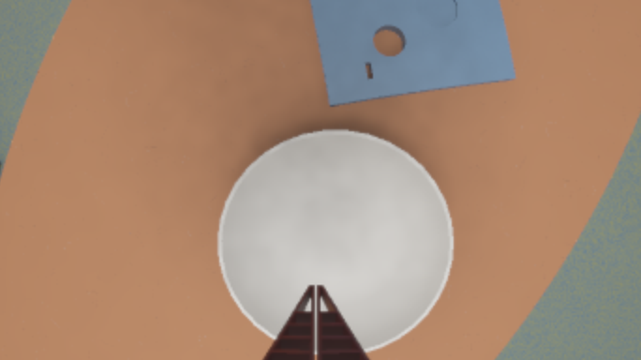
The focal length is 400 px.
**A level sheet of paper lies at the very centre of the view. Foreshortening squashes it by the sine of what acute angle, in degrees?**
83

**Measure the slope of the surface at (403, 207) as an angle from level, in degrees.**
37

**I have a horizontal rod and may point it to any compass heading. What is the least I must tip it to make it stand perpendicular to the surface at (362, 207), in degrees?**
89

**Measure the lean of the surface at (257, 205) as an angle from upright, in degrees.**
46

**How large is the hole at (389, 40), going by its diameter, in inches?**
1

